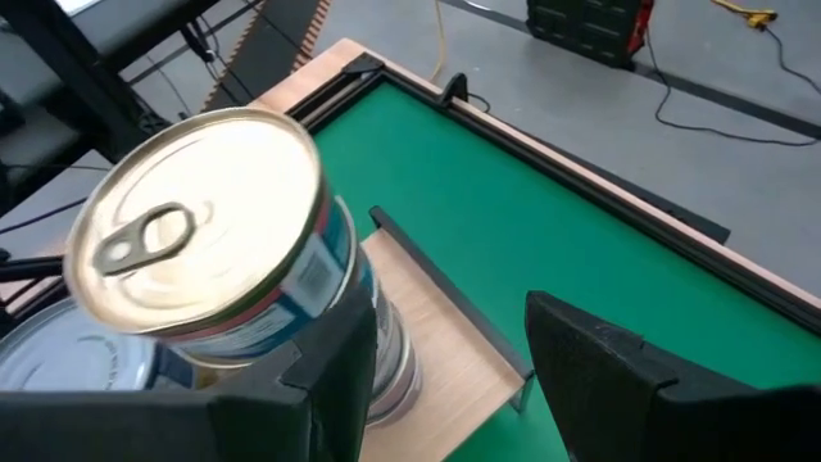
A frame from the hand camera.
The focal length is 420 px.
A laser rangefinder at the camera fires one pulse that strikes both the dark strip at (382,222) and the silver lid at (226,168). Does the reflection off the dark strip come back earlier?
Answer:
no
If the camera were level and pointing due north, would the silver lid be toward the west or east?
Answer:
west
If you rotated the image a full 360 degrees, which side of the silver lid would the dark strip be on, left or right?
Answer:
right
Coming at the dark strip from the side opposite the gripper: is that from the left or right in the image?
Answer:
left
